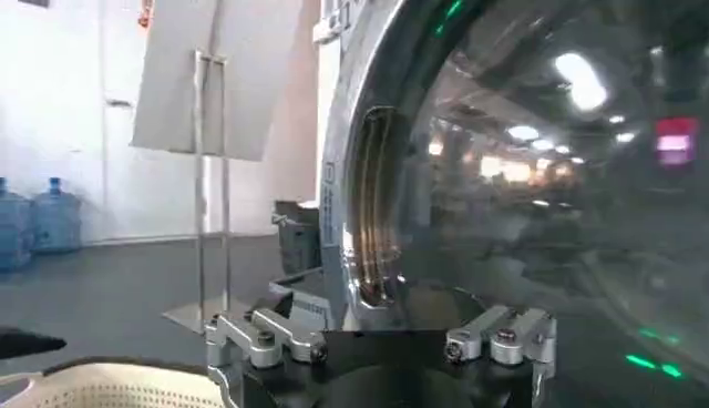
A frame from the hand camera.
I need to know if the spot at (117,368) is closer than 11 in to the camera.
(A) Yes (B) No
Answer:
B
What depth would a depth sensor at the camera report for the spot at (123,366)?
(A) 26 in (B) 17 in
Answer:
A
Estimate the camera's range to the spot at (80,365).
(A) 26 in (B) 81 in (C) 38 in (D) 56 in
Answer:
A
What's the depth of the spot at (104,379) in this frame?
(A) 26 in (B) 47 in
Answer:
A
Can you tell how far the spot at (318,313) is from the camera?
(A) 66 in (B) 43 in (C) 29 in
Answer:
B
